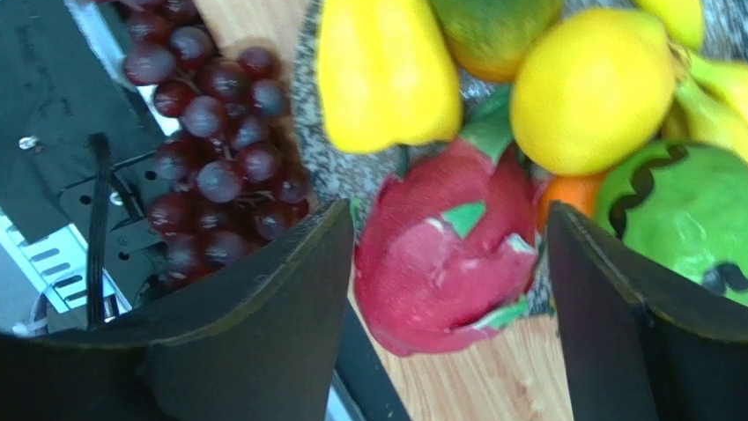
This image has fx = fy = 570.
[request] Farther one, the green fruit near (687, 203) or the grey speckled plate near (346, 174)?
(A) the grey speckled plate (B) the green fruit
[reply] (A) the grey speckled plate
[request] Can the hand, opened 60 millimetres, get around the lemon near (596, 76)?
(A) Yes (B) No
[reply] (B) No
[request] Find the depth of the lemon near (596, 76).
(A) 468 millimetres (B) 229 millimetres
[reply] (B) 229 millimetres
[request] Checking: how far is the magenta dragon fruit near (448, 239) from my camera right now?
(A) 163 millimetres (B) 260 millimetres
[reply] (B) 260 millimetres
